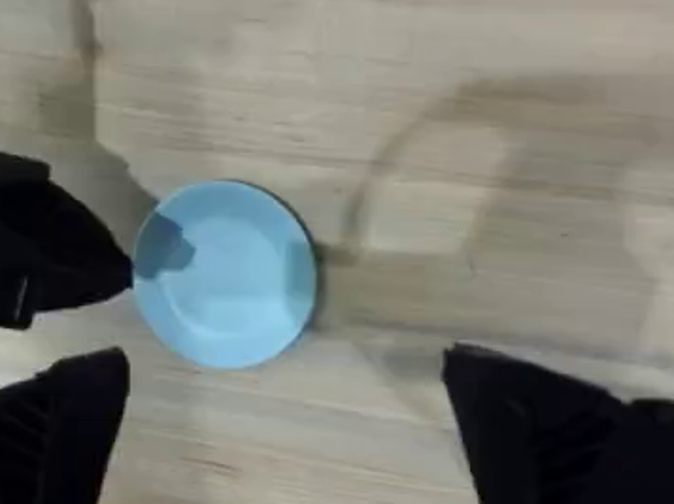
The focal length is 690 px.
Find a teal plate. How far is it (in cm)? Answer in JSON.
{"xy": [225, 261], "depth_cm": 41.7}
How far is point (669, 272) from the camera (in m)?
0.374
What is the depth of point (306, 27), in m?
0.381
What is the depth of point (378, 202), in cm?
39.5
